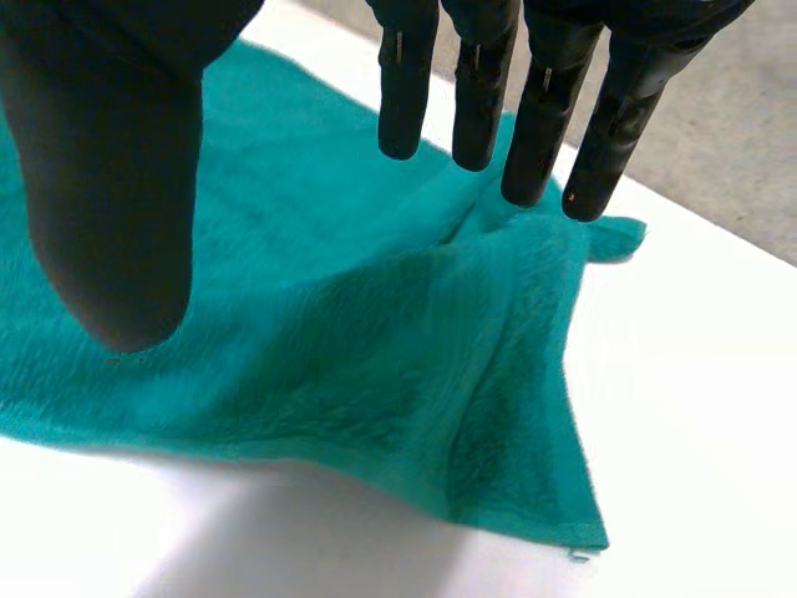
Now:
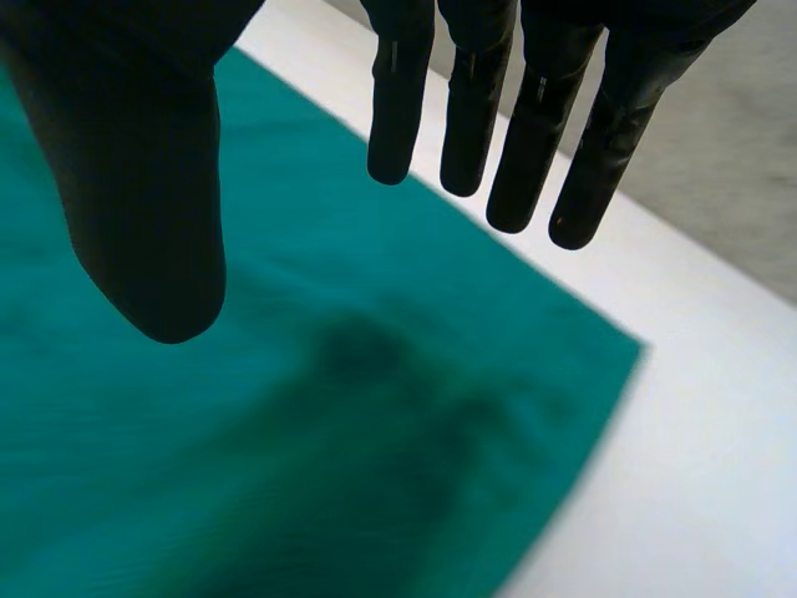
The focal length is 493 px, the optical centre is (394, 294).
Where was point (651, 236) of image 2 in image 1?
[679, 226]
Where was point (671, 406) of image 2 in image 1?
[738, 416]
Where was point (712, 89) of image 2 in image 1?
[733, 63]
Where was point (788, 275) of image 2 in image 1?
out of view
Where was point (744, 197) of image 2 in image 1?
[775, 177]
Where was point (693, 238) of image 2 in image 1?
[721, 225]
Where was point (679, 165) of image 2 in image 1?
[701, 148]
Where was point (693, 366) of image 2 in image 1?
[751, 367]
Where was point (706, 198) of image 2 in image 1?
[734, 181]
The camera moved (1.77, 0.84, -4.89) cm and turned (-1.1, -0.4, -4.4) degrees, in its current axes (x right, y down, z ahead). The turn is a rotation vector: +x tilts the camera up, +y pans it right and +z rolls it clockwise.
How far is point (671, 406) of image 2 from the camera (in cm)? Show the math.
Match in image 1: (738, 416)
Lens distortion: small
With the camera's turn undone = (738, 416) rotated by (1.1, 0.4, 4.4) degrees = (731, 433)
Disparity in x = 731 - 671 = 60 px
Pixels from centre = 731 - 394 = 337 px
Depth = (focal length * move right - pixels from centre * move ahead) / disparity = (493 * 1.77 - 337 * (-4.89)) / 60 = (872.61 - (-1647.93)) / 60 = 2520.54 / 60 = 42.0 cm
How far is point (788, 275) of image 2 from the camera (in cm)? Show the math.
Match in image 1: out of view, so can't triangulate
Estimated depth: about 58.7 cm
